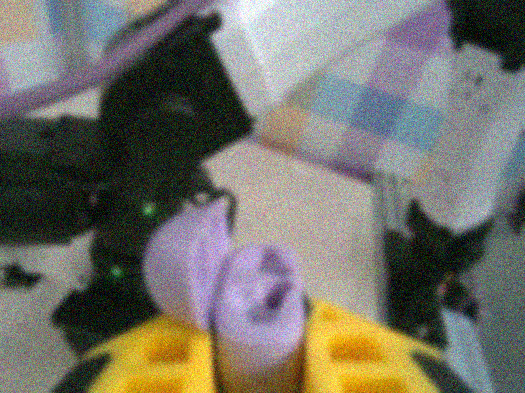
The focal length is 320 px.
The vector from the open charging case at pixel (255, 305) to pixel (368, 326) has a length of 0.026 m.
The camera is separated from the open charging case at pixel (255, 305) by 0.076 m.
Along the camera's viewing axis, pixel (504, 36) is 0.223 m out.
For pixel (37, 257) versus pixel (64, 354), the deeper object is pixel (64, 354).
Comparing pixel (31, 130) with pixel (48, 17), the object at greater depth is pixel (48, 17).
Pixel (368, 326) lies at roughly 0.070 m from the camera.
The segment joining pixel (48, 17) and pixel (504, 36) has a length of 0.797 m.
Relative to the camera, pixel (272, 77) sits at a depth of 0.157 m.
